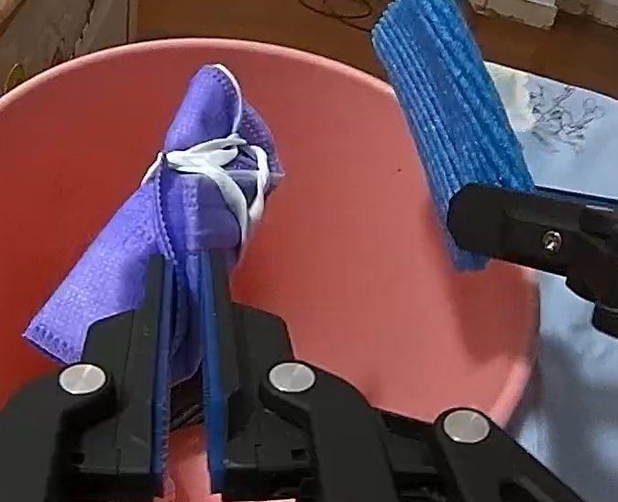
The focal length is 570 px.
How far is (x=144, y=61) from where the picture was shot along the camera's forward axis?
9.47 inches

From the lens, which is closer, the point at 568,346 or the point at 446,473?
the point at 446,473

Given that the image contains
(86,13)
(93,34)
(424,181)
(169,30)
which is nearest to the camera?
(424,181)

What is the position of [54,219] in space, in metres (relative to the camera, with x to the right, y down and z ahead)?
(-0.116, -0.012, 0.242)

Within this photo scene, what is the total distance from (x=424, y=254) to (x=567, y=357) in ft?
0.275

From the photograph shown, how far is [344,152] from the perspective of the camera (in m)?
0.276

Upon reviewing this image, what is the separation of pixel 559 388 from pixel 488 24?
1628mm

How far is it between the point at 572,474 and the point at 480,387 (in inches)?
2.35

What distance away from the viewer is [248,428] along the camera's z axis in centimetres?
8.1

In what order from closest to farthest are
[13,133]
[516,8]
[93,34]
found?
[13,133] < [93,34] < [516,8]

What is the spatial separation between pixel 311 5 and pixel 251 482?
4.894 ft

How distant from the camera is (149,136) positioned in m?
0.263

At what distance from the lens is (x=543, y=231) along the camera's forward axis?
130mm

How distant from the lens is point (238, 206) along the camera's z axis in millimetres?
143

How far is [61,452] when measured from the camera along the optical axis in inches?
2.67

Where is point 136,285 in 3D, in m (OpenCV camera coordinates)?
(-0.038, 0.008, 0.124)

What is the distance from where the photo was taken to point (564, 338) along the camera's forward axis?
0.229m

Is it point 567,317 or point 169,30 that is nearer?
point 567,317

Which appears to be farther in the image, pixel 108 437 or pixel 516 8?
pixel 516 8

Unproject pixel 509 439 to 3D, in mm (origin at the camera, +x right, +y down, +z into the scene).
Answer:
(30, 29, 77)

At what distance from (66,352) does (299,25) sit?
1.335 metres

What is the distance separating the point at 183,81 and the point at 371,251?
0.415ft

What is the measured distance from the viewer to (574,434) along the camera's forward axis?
204 millimetres
